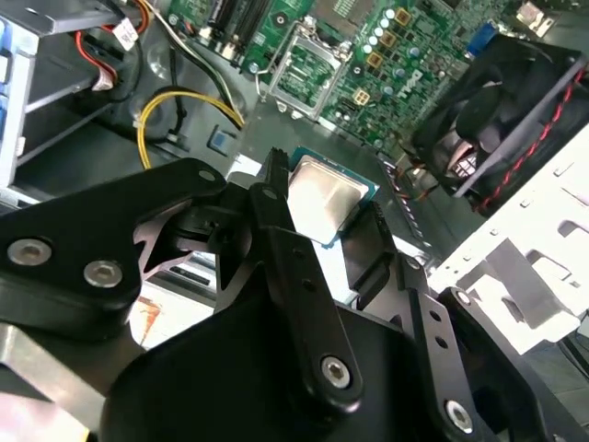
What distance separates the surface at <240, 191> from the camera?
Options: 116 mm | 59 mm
116 mm
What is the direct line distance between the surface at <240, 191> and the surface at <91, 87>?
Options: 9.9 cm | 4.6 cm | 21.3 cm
21.3 cm
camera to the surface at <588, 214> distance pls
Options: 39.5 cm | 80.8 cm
39.5 cm
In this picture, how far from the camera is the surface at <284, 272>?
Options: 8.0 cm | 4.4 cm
8.0 cm
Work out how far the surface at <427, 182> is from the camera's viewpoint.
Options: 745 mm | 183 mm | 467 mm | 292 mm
292 mm
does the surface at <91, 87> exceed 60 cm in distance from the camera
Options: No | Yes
No
